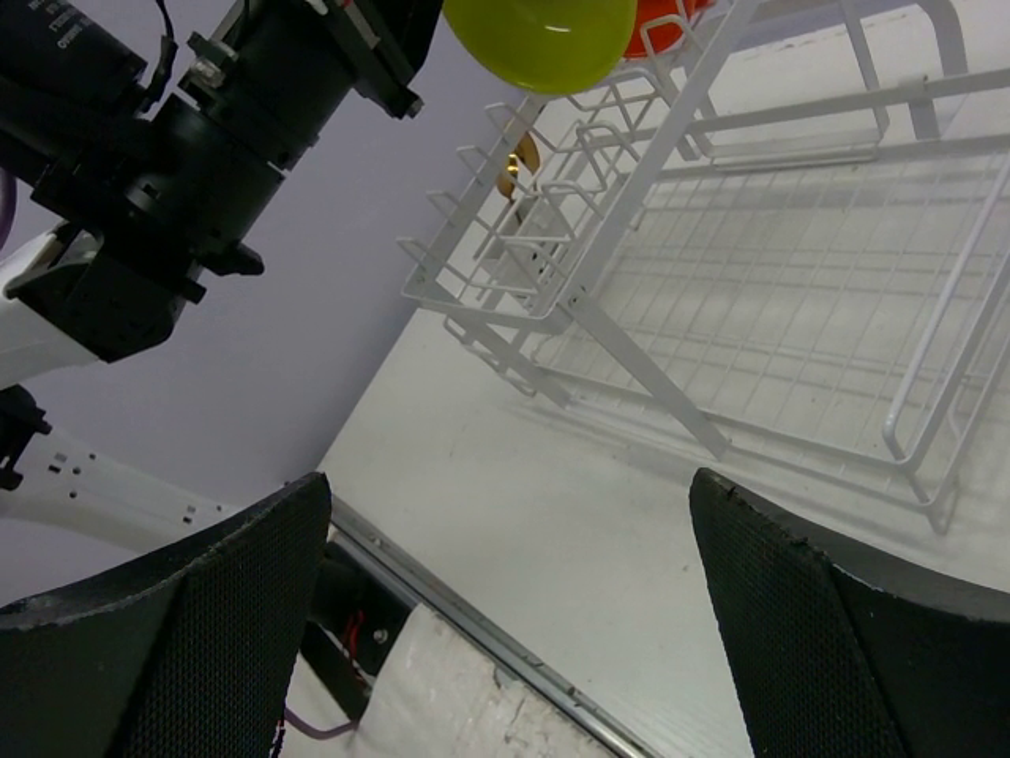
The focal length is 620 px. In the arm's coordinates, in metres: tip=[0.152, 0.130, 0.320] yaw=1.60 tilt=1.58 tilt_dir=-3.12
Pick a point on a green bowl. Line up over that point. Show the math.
Green bowl: at (537, 40)
Going straight down, the gripper lands at: (886, 708)
Error right in the picture ≈ 0.000 m
Error up in the picture ≈ 0.297 m
Picture right, in the arm's axes = (cos(yaw), sin(yaw)) = (cos(1.60), sin(1.60)) = (-0.029, 1.000)
Picture up, in the arm's axes = (-sin(yaw), cos(yaw)) = (-1.000, -0.029)
Move = error right * picture right + error up * picture up = 0.000 * (-0.029, 1.000) + 0.297 * (-1.000, -0.029) = (-0.297, -0.009) m
Goal = tip + move = (0.152, 0.130) + (-0.297, -0.009) = (-0.145, 0.121) m
Distance to move = sqrt((-0.297)^2 + (-0.009)^2) = 0.297 m
Lined up already (within 0.02 m)? 0.297 >= 0.02, so no
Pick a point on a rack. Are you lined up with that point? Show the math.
Rack: at (647, 371)
Going straight down, the gripper lands at: (886, 708)
Error right in the picture ≈ -0.027 m
Error up in the picture ≈ 0.145 m
Picture right, in the arm's axes = (cos(yaw), sin(yaw)) = (cos(1.60), sin(1.60)) = (-0.029, 1.000)
Picture up, in the arm's axes = (-sin(yaw), cos(yaw)) = (-1.000, -0.029)
Move = error right * picture right + error up * picture up = -0.027 * (-0.029, 1.000) + 0.145 * (-1.000, -0.029) = (-0.144, -0.031) m
Goal = tip + move = (0.152, 0.130) + (-0.144, -0.031) = (0.008, 0.099) m
Distance to move = sqrt((-0.144)^2 + (-0.031)^2) = 0.147 m
Lined up (within 0.02 m)? 0.147 >= 0.02, so no
